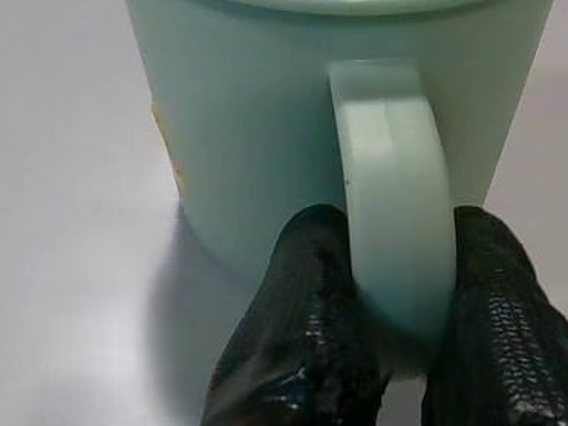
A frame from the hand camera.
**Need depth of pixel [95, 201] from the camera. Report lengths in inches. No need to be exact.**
About 7 inches from the camera.

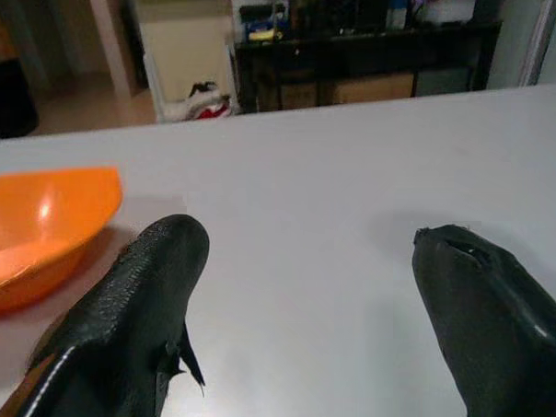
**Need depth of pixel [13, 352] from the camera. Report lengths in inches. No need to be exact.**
About 10 inches from the camera.

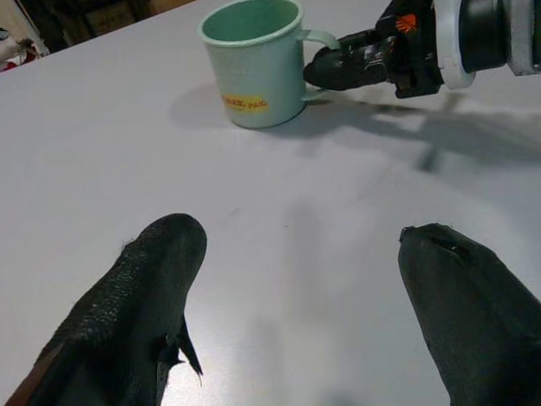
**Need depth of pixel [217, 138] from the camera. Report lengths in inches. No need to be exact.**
About 13 inches from the camera.

